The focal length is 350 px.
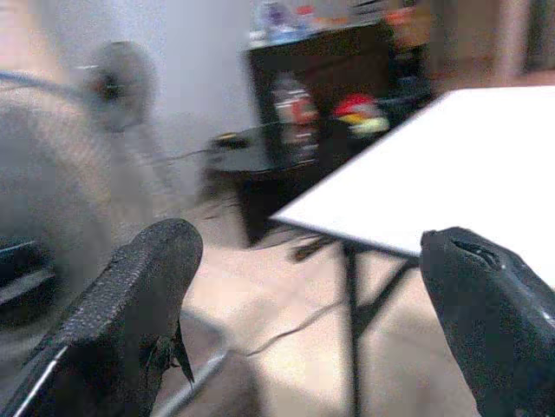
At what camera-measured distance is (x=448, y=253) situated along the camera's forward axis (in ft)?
0.279

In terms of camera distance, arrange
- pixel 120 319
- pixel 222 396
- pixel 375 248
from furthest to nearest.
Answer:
pixel 222 396 > pixel 375 248 > pixel 120 319

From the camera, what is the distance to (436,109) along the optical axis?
0.785m

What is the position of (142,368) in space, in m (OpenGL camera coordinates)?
(-0.026, -0.030, -0.066)

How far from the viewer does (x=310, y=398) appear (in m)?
0.878

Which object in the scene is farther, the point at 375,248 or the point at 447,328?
the point at 375,248

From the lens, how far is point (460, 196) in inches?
16.44

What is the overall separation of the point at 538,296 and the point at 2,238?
0.453 m

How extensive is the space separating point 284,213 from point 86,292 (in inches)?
15.44

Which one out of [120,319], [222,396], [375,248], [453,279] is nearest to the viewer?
[120,319]

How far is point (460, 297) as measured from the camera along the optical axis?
0.255ft

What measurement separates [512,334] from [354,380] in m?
0.591

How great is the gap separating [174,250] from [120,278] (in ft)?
0.053

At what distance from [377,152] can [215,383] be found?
0.452 meters

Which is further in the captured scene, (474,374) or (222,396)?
(222,396)

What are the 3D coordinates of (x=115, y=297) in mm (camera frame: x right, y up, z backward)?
(-29, -15, -62)

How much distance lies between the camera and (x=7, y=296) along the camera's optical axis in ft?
1.178

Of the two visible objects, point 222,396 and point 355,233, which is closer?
point 355,233

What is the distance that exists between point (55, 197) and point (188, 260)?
0.394 meters

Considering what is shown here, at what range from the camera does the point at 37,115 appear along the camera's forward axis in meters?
0.405

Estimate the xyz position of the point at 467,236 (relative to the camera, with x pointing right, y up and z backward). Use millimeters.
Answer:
(45, -7, -85)

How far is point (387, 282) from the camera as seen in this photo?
2.059ft

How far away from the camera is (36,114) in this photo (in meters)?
0.405
